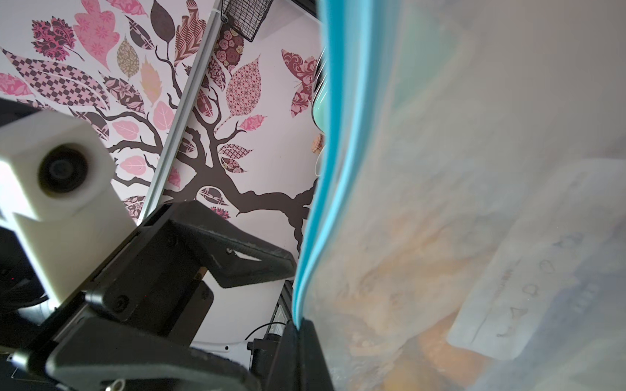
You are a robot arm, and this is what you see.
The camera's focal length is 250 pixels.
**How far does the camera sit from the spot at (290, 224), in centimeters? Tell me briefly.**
Looks like 77.8 centimetres.

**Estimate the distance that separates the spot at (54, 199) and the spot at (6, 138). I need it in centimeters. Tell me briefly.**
About 2.5 centimetres.

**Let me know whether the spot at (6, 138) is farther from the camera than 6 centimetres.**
Yes

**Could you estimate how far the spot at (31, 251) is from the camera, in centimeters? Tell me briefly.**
10.0 centimetres or so.

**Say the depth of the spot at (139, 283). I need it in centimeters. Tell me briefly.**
The depth is 13.2 centimetres.

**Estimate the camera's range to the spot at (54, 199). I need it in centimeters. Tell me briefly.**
Around 9.6 centimetres.

